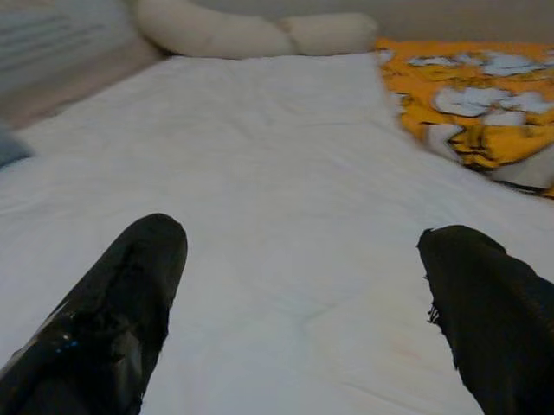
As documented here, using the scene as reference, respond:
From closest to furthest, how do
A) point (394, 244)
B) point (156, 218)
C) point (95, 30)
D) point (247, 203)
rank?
point (156, 218)
point (394, 244)
point (247, 203)
point (95, 30)

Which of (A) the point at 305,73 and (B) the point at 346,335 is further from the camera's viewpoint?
(A) the point at 305,73

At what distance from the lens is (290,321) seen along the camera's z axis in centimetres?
30.8

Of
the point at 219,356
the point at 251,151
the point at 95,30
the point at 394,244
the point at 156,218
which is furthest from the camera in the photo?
the point at 95,30

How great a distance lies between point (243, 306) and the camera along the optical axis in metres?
0.32

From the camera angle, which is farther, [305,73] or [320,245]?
[305,73]

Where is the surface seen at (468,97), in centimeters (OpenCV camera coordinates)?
(37.7, -21.3, 69.4)

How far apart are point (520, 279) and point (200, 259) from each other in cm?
33.6

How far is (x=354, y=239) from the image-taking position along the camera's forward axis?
390mm

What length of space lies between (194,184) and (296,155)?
165mm

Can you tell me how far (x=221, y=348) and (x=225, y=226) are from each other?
6.31 inches

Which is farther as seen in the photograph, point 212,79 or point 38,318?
point 212,79

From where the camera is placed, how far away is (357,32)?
1.05m

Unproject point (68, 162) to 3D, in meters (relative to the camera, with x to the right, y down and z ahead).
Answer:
(-0.341, -0.069, 0.575)

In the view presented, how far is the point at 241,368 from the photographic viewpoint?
0.906 feet

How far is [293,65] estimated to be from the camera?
986 millimetres

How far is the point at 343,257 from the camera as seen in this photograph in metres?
0.37

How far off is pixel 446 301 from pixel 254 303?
25.3cm

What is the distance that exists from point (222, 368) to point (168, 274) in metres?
0.22

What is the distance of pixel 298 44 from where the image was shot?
1074 mm

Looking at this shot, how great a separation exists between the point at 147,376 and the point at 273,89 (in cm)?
82.1

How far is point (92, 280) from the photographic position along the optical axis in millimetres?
66

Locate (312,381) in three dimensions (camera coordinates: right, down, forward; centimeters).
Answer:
(2.6, 13.3, 26.6)
